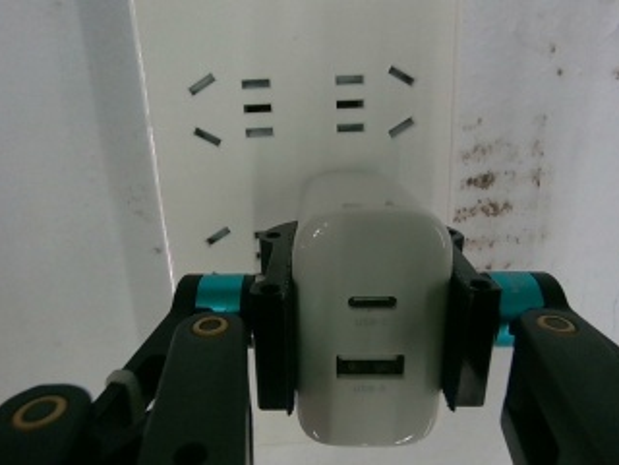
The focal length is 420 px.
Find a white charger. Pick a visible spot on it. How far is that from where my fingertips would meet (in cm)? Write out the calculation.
Where the fingertips would meet: pixel (346, 256), depth ≈ 11.2 cm
White charger: pixel (372, 243), depth ≈ 7.8 cm
Forward = object depth - fingertip depth = 7.8 - 11.2 = -3.4 cm
Right of the fingertips ≈ 0.2 cm
Down from the fingertips ≈ -0.4 cm
Distance = sqrt(forward^2 + right^2 + down^2) = sqrt((-3.4)^2 + 0.2^2 + (-0.4)^2) = 3.4 cm
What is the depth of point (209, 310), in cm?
8.3
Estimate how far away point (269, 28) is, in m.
0.109
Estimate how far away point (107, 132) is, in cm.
14.1
